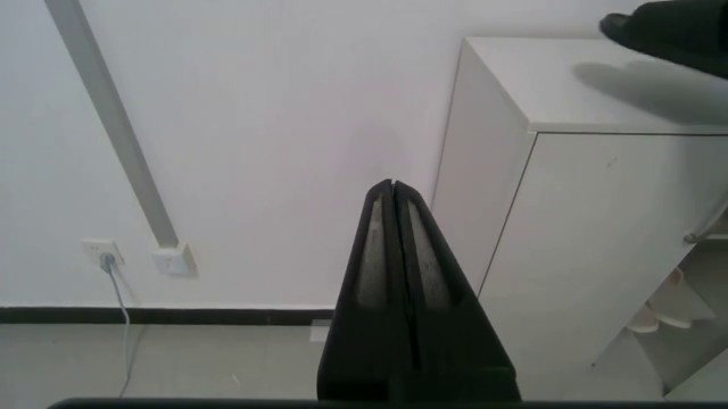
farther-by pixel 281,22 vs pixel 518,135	17.3cm
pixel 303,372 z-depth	93.6cm
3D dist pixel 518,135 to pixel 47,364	120.7cm
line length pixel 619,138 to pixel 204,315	98.5cm
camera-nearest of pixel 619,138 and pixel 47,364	pixel 619,138
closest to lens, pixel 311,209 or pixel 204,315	pixel 311,209
